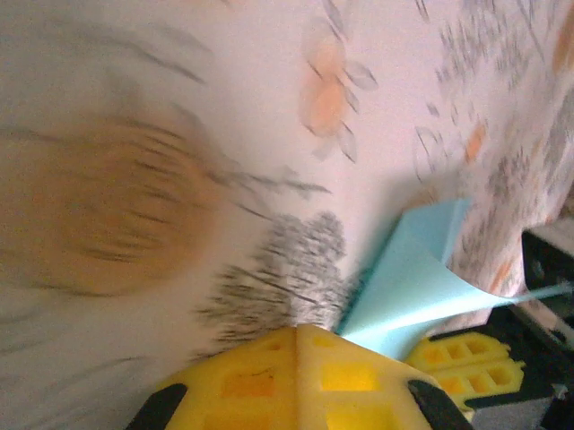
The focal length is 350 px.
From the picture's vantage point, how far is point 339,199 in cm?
8.7

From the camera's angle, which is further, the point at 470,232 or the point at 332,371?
the point at 470,232

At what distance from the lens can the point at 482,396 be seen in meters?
0.157

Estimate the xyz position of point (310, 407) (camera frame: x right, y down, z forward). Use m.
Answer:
(0.003, 0.031, 0.056)

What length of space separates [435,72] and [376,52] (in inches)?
1.27

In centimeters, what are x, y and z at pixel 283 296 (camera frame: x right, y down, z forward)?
(-0.2, 2.0, 8.5)

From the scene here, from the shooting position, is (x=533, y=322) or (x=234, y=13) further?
(x=533, y=322)

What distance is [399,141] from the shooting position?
3.89 inches

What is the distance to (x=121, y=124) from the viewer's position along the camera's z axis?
0.045m

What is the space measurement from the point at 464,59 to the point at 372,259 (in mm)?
70

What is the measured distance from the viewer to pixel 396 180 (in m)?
0.106

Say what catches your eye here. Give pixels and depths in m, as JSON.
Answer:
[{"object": "paper", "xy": [408, 282], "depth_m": 0.112}]

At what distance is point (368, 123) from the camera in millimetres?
85

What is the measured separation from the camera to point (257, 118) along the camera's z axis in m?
0.060

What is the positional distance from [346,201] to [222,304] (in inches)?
1.59

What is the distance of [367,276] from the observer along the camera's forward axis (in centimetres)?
11.4

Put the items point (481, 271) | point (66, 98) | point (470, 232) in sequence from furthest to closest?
point (481, 271) > point (470, 232) > point (66, 98)

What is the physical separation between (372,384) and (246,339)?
0.029 m
